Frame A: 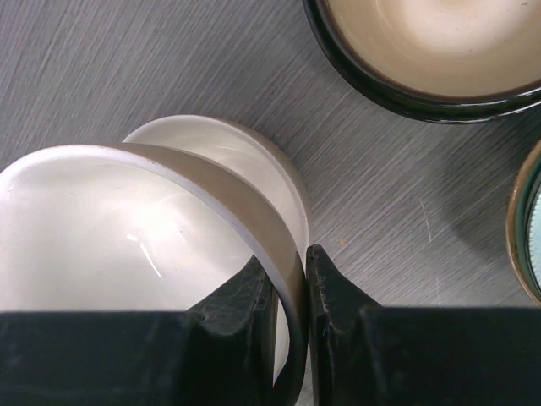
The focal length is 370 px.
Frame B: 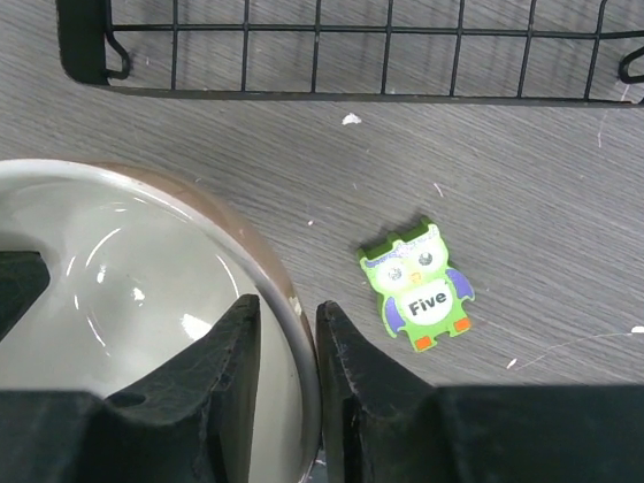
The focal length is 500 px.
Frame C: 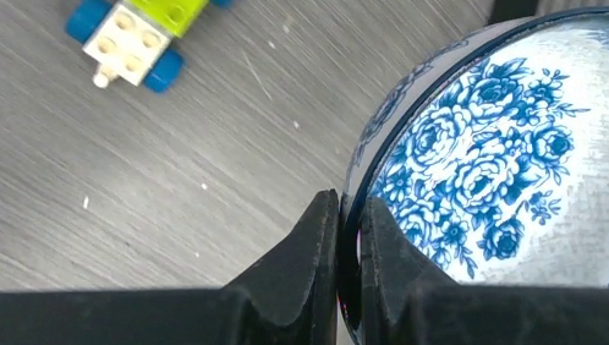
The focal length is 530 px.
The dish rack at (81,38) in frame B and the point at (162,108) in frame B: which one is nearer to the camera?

The dish rack at (81,38) in frame B

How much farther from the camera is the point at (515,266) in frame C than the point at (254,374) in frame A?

11.9cm

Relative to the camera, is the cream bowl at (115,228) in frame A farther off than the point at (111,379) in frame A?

Yes

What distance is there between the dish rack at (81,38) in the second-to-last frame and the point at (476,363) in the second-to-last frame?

About 28.6cm

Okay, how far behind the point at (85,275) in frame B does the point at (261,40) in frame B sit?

About 10.9cm

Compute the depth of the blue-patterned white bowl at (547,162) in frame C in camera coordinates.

About 17.7cm

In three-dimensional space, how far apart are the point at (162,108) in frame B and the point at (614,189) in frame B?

About 26.6cm

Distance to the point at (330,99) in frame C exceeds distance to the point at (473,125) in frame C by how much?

About 20.1cm

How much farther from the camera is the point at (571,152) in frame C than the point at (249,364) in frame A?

11.3cm

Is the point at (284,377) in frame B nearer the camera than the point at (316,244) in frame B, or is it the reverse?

The point at (284,377) in frame B

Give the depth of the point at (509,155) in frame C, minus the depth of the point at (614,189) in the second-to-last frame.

-12.4cm

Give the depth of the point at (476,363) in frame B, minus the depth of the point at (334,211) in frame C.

19.9cm

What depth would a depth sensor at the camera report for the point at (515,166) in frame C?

About 17.8cm

